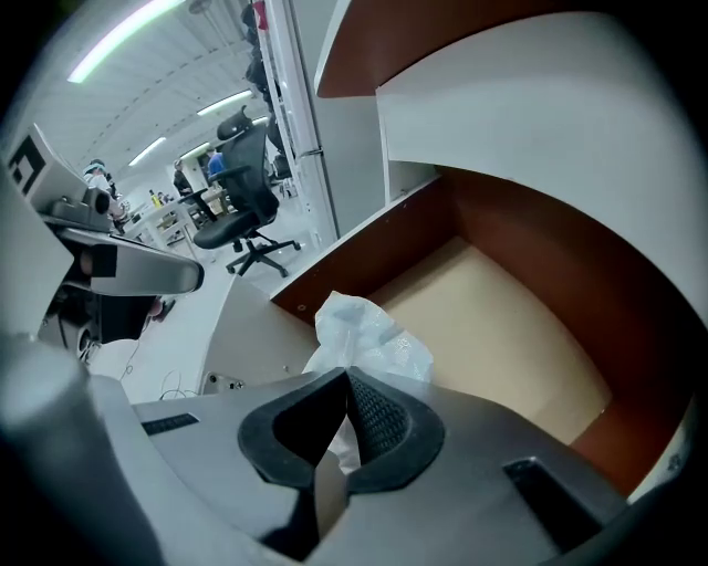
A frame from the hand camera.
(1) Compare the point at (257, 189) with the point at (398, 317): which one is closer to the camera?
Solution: The point at (398, 317) sits closer.
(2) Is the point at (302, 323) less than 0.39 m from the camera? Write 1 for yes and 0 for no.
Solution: 1
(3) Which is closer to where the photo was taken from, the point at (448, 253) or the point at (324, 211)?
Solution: That would be the point at (448, 253).
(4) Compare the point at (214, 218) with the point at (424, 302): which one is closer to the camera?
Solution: The point at (424, 302), by the look of it.
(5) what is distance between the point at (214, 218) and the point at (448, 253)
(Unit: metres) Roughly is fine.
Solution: About 1.54 m.
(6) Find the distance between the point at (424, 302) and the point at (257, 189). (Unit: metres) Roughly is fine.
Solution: Roughly 1.14 m in a straight line.
